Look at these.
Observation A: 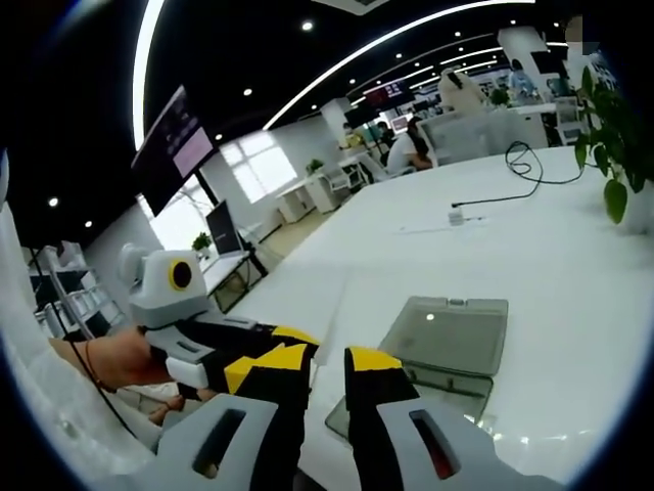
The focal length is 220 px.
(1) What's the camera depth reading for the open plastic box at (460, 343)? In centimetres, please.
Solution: approximately 21.8cm
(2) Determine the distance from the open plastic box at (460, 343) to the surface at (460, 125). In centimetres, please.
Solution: approximately 105.5cm
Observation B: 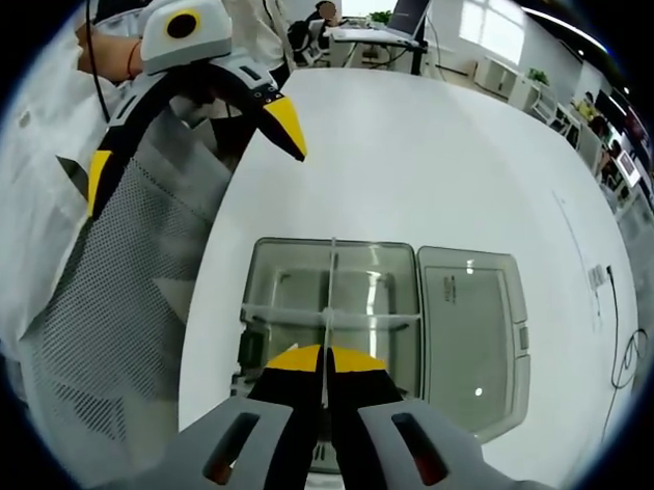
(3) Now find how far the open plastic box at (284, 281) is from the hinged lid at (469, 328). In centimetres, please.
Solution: approximately 16.3cm
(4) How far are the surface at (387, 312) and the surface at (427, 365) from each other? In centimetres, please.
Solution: approximately 6.0cm
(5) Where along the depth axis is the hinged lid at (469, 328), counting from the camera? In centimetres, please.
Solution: approximately 13.7cm
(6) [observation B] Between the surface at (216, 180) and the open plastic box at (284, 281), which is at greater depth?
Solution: the surface at (216, 180)
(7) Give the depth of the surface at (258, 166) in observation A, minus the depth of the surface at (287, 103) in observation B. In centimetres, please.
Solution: 496.9cm
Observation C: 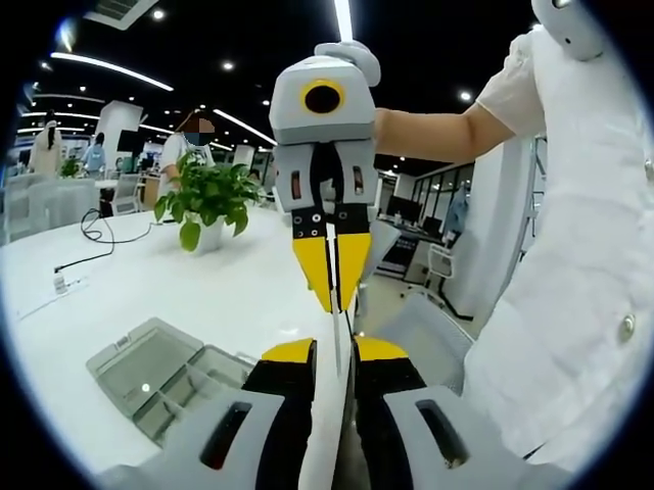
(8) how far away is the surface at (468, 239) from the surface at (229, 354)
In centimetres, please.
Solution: approximately 268.9cm
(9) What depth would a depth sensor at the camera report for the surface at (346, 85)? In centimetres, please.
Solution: approximately 11.2cm
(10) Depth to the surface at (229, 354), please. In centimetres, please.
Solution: approximately 22.6cm
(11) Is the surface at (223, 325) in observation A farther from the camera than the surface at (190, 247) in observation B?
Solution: no
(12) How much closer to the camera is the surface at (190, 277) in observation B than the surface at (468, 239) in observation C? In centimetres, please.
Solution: 201.9cm
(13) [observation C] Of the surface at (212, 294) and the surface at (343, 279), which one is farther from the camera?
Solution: the surface at (212, 294)
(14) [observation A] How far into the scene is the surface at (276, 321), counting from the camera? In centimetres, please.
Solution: approximately 53.0cm
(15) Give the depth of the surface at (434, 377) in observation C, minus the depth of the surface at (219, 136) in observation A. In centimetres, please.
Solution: -401.3cm
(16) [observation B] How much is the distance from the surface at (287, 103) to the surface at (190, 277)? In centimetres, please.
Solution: approximately 20.0cm
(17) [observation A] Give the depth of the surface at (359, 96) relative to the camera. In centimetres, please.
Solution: approximately 490.0cm
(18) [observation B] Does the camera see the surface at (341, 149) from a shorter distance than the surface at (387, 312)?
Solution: no
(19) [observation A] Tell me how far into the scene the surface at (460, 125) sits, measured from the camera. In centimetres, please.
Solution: approximately 79.7cm
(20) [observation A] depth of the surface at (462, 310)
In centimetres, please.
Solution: approximately 25.8cm
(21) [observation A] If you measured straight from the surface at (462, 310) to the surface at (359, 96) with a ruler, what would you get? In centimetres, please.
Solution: approximately 641.0cm
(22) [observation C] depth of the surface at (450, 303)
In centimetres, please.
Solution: approximately 224.8cm
